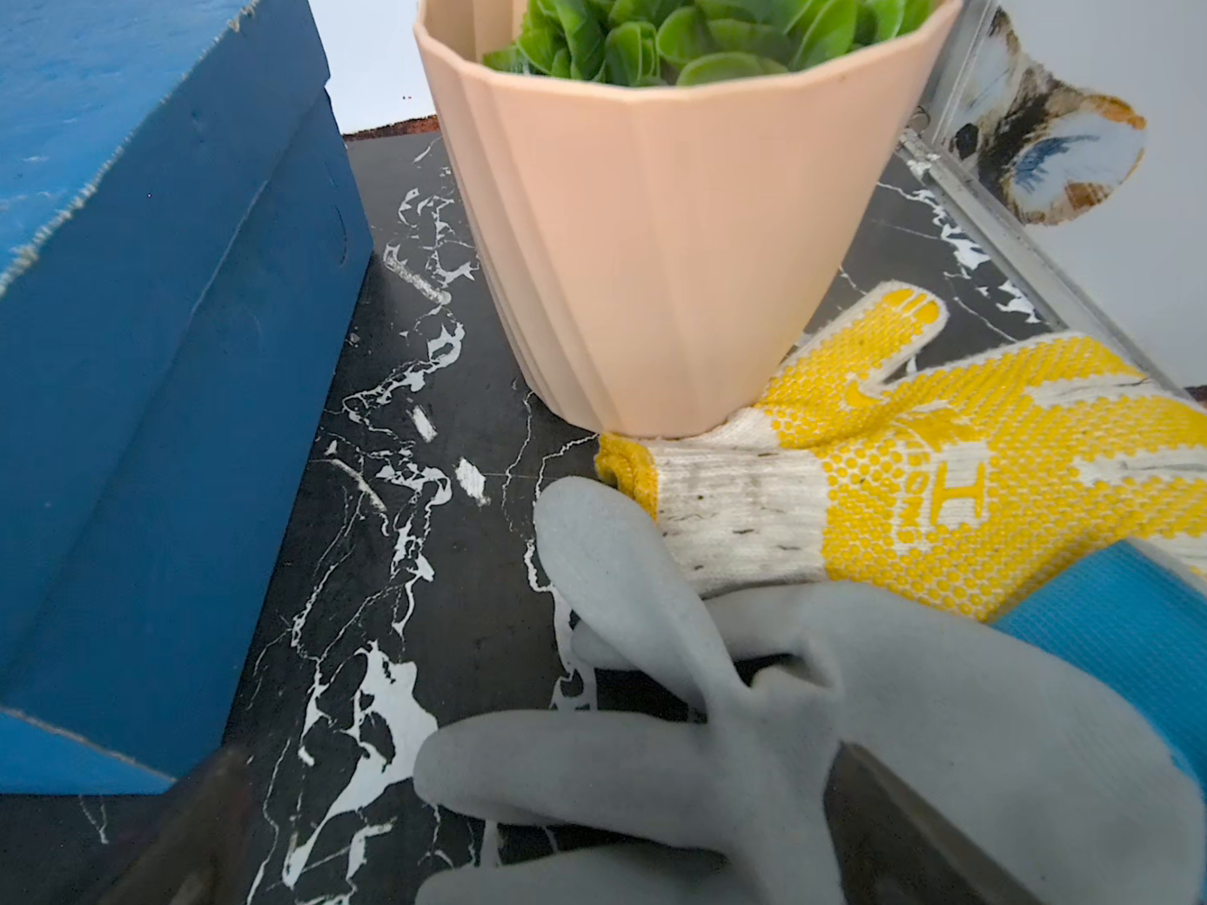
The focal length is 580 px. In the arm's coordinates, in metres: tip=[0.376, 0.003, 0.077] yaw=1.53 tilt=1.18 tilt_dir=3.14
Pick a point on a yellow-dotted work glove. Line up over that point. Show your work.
Yellow-dotted work glove: at (995, 456)
Going straight down, the gripper lands at: (560, 829)
Error right in the picture ≈ 0.135 m
Error up in the picture ≈ 0.092 m
Picture right, in the arm's axes = (cos(yaw), sin(yaw)) = (cos(1.53), sin(1.53)) = (0.041, 0.999)
Picture up, in the arm's axes = (-sin(yaw), cos(yaw)) = (-0.999, 0.041)
Move = error right · picture right + error up · picture up = 0.135 · (0.041, 0.999) + 0.092 · (-0.999, 0.041) = (-0.086, 0.139) m
Goal = tip + move = (0.376, 0.003) + (-0.086, 0.139) = (0.290, 0.142) m
Length of the move = √((-0.086)² + 0.139²) = 0.163 m
Already lined up (within 0.02 m)? 0.163 ≥ 0.02, so no
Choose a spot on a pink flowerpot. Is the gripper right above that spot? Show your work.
Pink flowerpot: at (661, 211)
Going straight down, the gripper lands at: (560, 829)
Error right in the picture ≈ 0.030 m
Error up in the picture ≈ 0.099 m
Picture right, in the arm's axes = (cos(yaw), sin(yaw)) = (cos(1.53), sin(1.53)) = (0.041, 0.999)
Picture up, in the arm's axes = (-sin(yaw), cos(yaw)) = (-0.999, 0.041)
Move = error right · picture right + error up · picture up = 0.030 · (0.041, 0.999) + 0.099 · (-0.999, 0.041) = (-0.098, 0.034) m
Goal = tip + move = (0.376, 0.003) + (-0.098, 0.034) = (0.278, 0.037) m
Length of the move = √((-0.098)² + 0.034²) = 0.104 m
Lined up (within 0.02 m)? 0.104 ≥ 0.02, so no
